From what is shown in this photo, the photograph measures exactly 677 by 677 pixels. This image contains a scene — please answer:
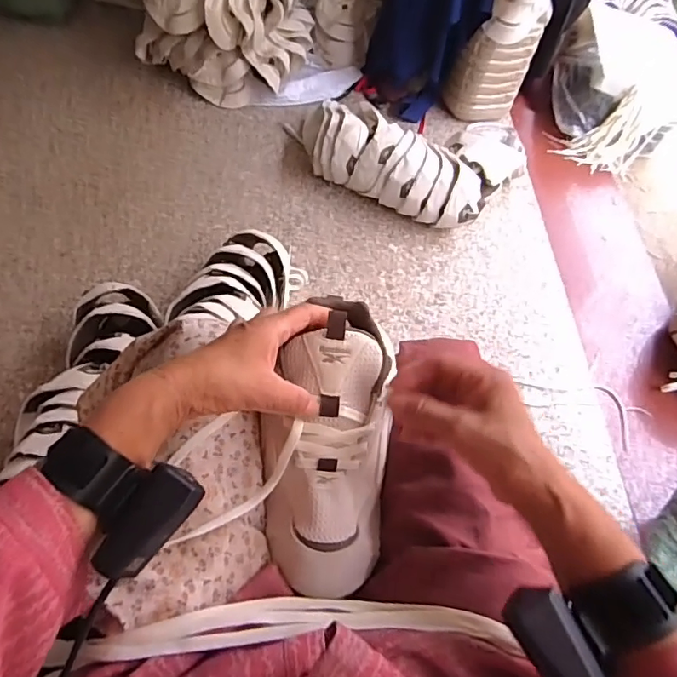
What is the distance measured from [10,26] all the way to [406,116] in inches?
44.74

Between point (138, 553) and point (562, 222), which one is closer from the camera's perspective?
point (138, 553)

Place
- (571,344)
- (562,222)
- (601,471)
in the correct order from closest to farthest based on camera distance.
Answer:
(601,471) < (571,344) < (562,222)

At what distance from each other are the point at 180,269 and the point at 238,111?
52.3 centimetres

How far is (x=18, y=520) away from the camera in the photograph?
0.966 feet

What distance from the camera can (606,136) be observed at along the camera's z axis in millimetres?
1288

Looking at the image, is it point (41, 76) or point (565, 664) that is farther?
point (41, 76)

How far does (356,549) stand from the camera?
1.381 ft

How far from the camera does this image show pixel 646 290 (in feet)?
3.68

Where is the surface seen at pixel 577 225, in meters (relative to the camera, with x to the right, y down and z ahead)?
(0.549, -0.262, 1.191)

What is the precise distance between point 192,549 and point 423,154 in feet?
2.92

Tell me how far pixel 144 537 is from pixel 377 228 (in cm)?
91.0

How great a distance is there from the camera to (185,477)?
1.085ft

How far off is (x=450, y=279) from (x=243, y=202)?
48.3 cm

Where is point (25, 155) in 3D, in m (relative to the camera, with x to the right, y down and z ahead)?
(-0.710, -0.416, 1.145)

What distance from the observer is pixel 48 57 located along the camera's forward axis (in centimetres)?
132.7

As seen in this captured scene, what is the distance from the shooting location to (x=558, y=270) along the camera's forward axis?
1.10 meters

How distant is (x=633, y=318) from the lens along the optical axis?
1091 millimetres

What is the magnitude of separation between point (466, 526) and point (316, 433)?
0.14 m

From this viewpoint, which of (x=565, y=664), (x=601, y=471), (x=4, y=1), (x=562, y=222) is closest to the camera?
(x=565, y=664)

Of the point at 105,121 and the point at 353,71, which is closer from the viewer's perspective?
the point at 105,121

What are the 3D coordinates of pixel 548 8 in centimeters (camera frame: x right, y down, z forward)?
(46.7, -73.3, 111.9)

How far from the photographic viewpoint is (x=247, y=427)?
1.458ft
